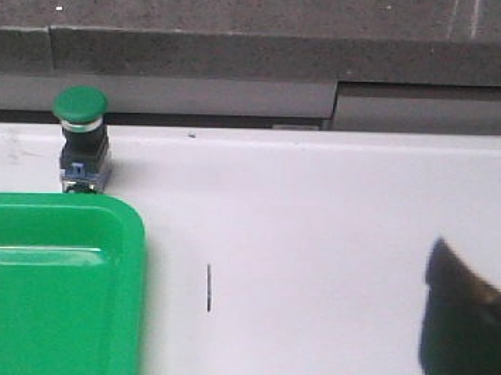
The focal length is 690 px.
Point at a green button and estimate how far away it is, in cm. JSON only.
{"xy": [79, 103], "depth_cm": 48.1}
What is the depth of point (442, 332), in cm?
10.7
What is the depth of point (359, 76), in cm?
54.0
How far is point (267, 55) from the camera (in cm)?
53.0
